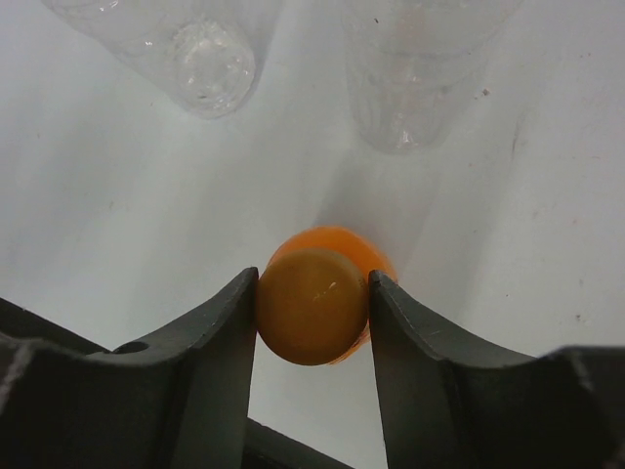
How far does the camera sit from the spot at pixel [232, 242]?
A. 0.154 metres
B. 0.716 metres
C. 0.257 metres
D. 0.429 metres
C
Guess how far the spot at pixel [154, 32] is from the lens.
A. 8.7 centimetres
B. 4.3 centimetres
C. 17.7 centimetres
C
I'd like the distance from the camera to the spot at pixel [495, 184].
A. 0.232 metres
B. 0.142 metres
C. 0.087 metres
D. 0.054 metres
A
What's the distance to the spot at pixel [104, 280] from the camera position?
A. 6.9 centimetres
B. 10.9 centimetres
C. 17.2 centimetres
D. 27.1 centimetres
D
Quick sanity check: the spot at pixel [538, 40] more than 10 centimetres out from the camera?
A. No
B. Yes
B
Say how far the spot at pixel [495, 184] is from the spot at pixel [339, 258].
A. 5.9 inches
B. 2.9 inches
A
